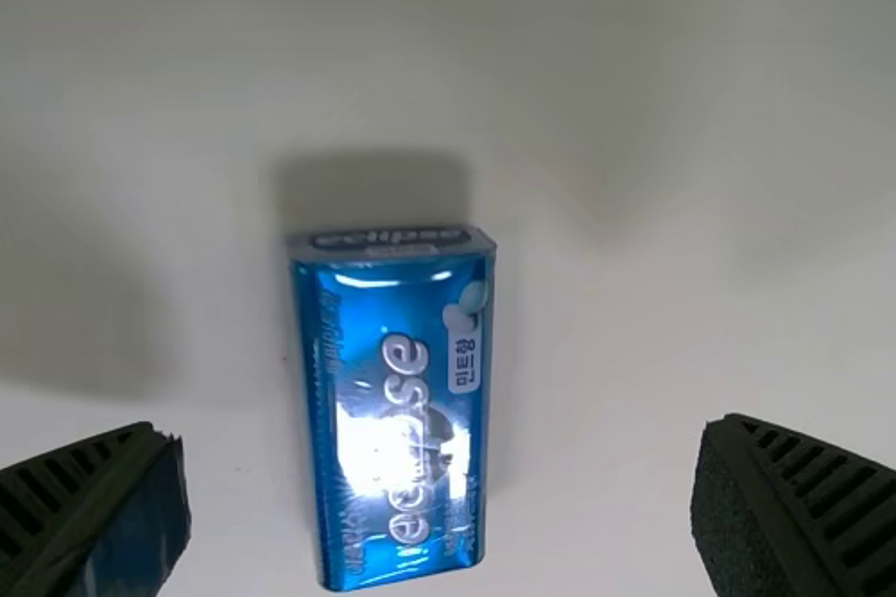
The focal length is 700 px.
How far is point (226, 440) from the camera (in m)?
0.151
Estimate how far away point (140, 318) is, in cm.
13.5
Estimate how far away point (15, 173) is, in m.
0.118
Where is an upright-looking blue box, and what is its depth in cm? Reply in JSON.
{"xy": [393, 300], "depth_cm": 12.4}
